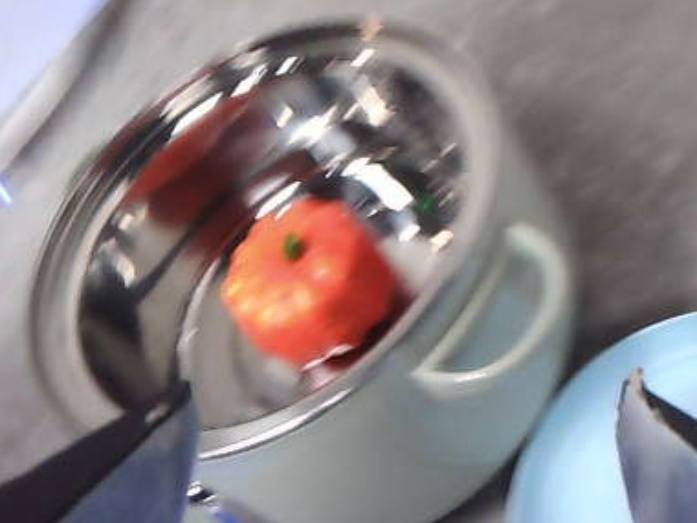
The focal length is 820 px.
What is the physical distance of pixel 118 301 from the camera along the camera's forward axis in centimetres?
42.7

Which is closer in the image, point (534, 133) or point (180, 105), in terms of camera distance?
point (180, 105)

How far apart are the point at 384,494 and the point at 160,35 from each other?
56.4cm

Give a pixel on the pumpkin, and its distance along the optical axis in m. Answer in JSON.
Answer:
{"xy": [307, 279], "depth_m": 0.373}

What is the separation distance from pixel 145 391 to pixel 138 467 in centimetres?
31.0

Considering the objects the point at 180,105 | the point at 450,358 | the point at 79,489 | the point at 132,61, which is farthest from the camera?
the point at 132,61

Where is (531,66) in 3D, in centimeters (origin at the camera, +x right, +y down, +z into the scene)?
(11.8, -12.7, 52.7)

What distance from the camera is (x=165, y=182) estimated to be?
1.468 feet

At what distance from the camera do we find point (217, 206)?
1.551ft

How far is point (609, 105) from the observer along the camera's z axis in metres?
0.479

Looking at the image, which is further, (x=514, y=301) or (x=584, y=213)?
(x=584, y=213)

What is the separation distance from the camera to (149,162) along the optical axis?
1.439 feet

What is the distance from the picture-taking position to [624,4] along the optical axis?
51.8 cm

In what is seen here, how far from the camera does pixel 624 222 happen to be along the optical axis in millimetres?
431

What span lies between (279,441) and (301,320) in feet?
0.262

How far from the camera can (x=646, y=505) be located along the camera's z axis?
115 millimetres

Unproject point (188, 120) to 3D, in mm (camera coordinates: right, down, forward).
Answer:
(-85, -75, 443)
